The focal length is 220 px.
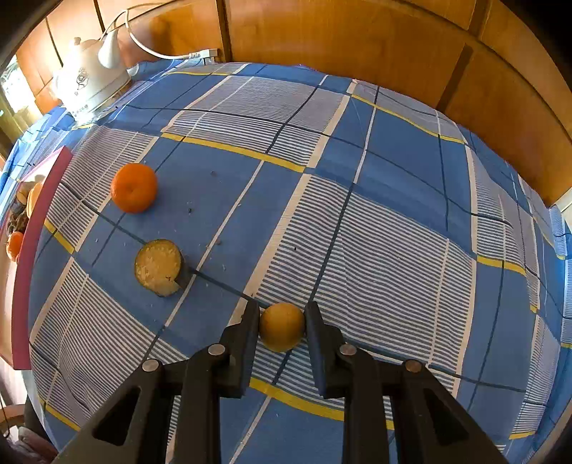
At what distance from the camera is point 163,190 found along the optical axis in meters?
0.17

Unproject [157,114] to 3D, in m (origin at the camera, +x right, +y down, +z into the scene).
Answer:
(-0.161, -0.176, 0.211)

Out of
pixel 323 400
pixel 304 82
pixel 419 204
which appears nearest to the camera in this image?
pixel 323 400

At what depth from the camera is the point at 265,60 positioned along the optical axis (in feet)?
0.92

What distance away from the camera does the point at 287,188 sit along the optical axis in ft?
0.54

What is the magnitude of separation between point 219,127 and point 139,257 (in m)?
0.15

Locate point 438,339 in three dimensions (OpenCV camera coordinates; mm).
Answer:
(113, 65, 119)

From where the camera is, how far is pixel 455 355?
11.2 centimetres

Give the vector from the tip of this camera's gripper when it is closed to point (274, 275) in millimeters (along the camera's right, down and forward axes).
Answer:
(-6, -20, 10)

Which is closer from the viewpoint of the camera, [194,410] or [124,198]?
[194,410]

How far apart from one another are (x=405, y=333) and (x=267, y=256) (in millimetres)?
107

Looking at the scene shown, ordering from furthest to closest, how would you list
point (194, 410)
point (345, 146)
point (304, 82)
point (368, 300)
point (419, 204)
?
point (304, 82), point (345, 146), point (419, 204), point (368, 300), point (194, 410)

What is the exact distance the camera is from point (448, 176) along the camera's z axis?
0.578 feet

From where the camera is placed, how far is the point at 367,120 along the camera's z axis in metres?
0.20

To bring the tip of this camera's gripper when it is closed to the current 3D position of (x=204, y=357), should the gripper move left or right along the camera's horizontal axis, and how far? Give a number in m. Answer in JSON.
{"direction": "left", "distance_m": 0.030}

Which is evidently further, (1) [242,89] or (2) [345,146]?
(1) [242,89]

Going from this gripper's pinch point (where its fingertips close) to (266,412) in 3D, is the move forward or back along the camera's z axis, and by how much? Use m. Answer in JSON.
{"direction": "back", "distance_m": 0.025}

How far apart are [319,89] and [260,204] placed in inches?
7.72

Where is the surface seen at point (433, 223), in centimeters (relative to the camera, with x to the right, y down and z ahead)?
(13.0, -2.2, 15.5)

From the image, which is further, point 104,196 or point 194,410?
point 104,196

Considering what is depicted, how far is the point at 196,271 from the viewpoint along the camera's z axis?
14.1cm

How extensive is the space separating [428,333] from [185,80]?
43.3cm

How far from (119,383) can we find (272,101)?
0.31 meters

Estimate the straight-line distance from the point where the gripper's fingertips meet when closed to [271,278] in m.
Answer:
0.02

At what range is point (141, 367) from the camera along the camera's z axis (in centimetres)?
6.2

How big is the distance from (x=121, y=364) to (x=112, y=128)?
29.5 centimetres

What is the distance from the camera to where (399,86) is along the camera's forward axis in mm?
238
